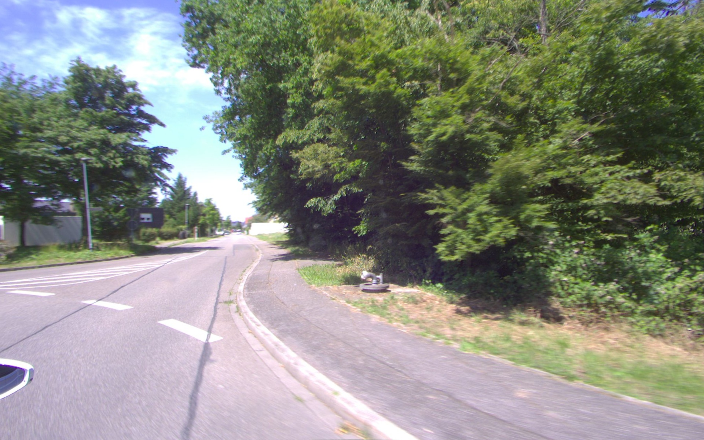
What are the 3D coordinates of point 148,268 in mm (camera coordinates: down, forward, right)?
(1518, 13616, -7711)

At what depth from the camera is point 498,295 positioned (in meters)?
7.17

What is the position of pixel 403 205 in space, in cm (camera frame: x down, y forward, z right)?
(-50, 869, 122)

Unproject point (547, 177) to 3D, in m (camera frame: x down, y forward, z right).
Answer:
(-0.84, 6.33, 3.42)

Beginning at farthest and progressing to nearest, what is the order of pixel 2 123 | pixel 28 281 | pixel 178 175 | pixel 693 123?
pixel 178 175
pixel 2 123
pixel 28 281
pixel 693 123

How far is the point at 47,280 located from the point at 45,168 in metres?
18.7

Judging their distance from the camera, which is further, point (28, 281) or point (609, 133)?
point (28, 281)

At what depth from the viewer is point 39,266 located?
49.8 ft

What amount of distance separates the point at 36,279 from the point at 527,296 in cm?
1347

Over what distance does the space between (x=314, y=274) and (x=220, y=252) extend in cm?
1407

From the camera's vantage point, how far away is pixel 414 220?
29.4 ft

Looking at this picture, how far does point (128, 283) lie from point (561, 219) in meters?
11.2

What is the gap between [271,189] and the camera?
23089mm

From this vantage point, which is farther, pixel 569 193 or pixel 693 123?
pixel 569 193

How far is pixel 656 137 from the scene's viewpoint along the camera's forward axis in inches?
283

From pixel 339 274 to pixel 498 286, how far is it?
14.5 feet

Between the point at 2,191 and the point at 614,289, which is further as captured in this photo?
the point at 2,191

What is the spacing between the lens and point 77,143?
1931 centimetres

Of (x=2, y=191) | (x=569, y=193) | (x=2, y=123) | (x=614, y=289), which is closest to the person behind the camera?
(x=614, y=289)

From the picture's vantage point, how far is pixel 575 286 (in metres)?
6.45

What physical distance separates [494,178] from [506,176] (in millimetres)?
519

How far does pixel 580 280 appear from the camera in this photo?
19.8 ft

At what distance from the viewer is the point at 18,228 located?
2925 cm
